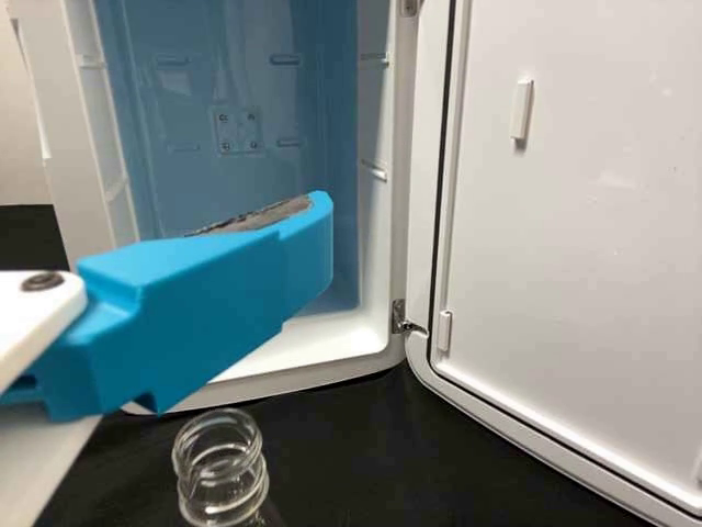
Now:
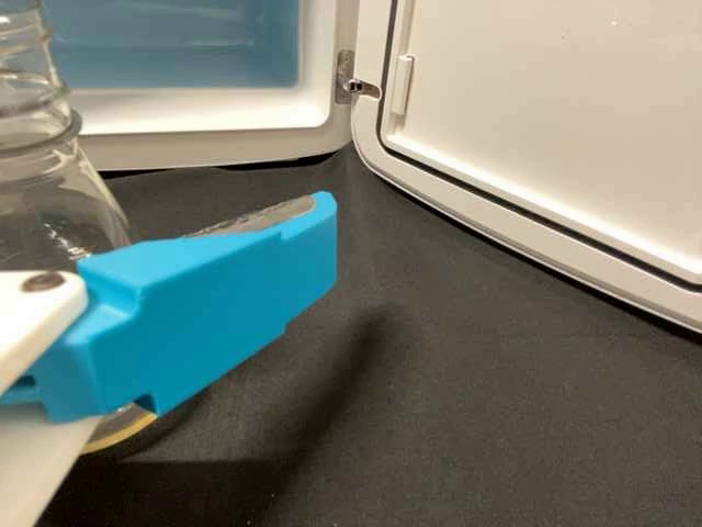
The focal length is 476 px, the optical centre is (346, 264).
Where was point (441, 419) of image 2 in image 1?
out of view
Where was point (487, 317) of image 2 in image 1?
out of view
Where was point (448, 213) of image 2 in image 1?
[492, 430]
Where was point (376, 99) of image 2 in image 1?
[425, 336]
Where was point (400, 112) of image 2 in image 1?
[445, 349]
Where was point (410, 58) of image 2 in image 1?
[449, 314]
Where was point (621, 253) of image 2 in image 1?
[635, 481]
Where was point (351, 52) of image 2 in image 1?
[403, 300]
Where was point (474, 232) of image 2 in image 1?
[516, 447]
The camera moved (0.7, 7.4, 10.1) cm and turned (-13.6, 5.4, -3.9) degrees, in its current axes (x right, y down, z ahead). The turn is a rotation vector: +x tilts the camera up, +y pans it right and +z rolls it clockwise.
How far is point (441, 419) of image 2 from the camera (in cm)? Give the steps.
In image 1: out of view, so can't triangulate
Depth by eye ≈ 18.4 cm
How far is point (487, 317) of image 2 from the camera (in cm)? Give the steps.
In image 1: out of view, so can't triangulate
Depth by eye ≈ 23.2 cm
